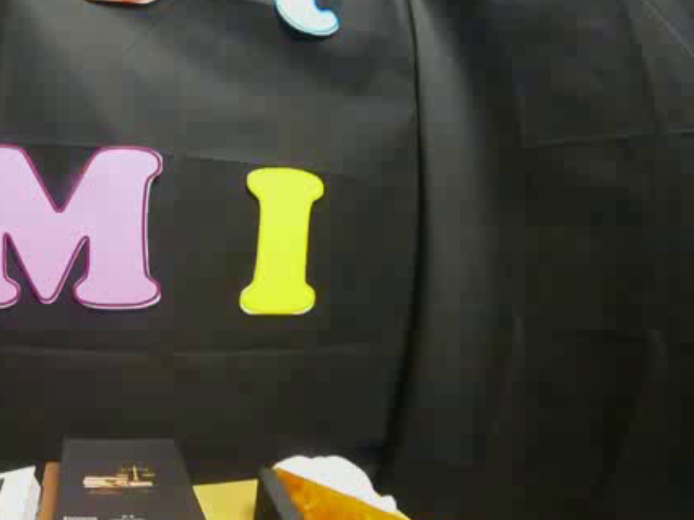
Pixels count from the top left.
(1) camera to pixel (151, 184) distance pls
(Unit: centimeters) Leave out the unit.
Solution: 86.4
(2) Between pixel (151, 184) and pixel (221, 145), how far is it (centimeters)? Leave out the unit.
Solution: 15.8
(3) Farther one, pixel (106, 155) or pixel (520, 446)?
Solution: pixel (520, 446)
(4) From where the camera stands, is pixel (179, 69) or pixel (490, 329) closer?
Solution: pixel (179, 69)
(5) Estimate how far from the lens pixel (221, 145) is. (Unit: centimeters) Leave out the unit.
Solution: 93.4
(6) Depth of pixel (108, 111) from the viewer (centimeters)? Leave out the unit.
Solution: 81.6
